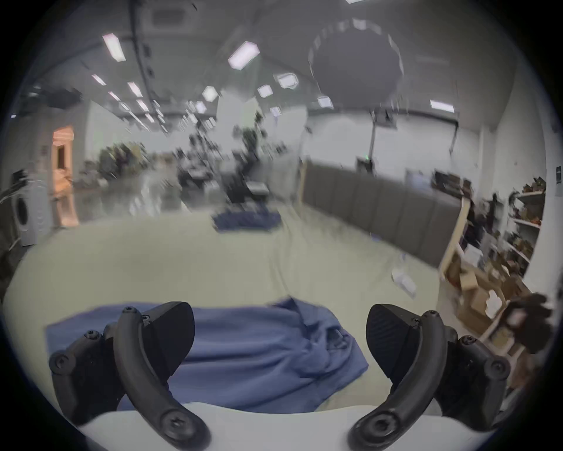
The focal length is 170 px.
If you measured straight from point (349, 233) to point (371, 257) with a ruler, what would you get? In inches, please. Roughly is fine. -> 10
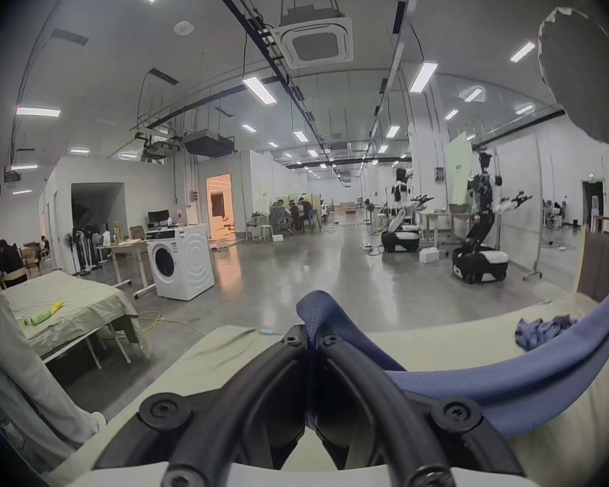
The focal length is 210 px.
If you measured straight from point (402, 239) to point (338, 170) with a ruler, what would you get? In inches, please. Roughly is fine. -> 185
